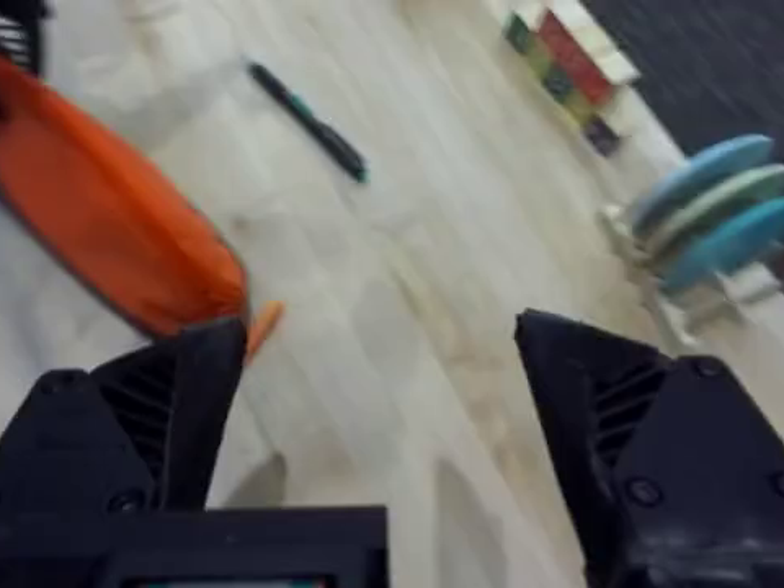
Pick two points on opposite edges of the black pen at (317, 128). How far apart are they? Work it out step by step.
Actual size ≈ 13.3 cm
Opposite edges: (252, 62), (365, 176)
Size in pixels = √((365 − 252)² + (176 − 62)²) = 161 px
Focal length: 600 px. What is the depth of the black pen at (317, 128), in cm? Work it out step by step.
Depth = focal length × actual size ÷ size in pixels = 600 × 13.3 ÷ 161 = 49.6 cm
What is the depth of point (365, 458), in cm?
39.9
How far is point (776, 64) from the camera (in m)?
2.00
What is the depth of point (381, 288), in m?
0.45
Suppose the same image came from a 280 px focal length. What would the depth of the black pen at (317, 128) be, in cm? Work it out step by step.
Depth = focal length × actual size ÷ size in pixels = 280 × 13.3 ÷ 161 = 23.1 cm
